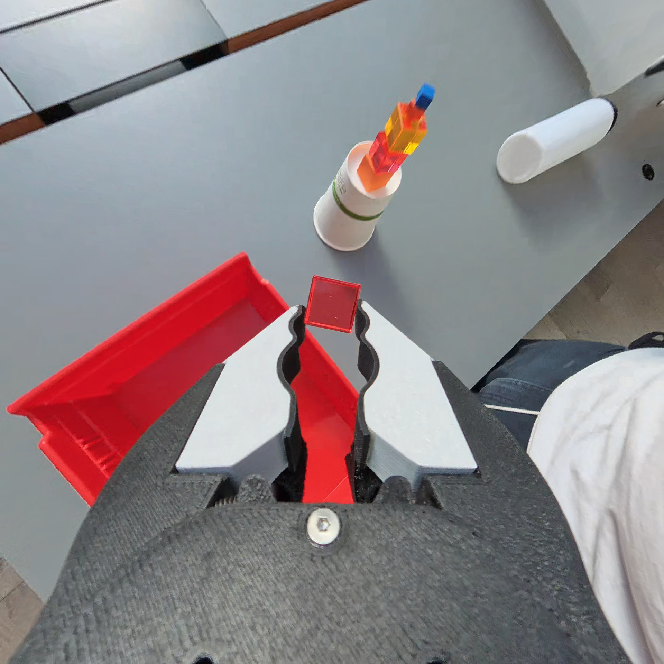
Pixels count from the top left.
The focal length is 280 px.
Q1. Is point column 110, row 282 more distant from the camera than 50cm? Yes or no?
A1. No.

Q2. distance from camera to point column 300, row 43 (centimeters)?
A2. Around 40.6cm.

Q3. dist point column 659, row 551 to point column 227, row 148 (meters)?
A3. Around 0.573m.

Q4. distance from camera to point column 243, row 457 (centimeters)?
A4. Around 6.5cm.

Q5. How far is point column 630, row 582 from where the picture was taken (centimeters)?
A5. Around 21.7cm.

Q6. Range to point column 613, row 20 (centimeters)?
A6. Around 47.4cm.

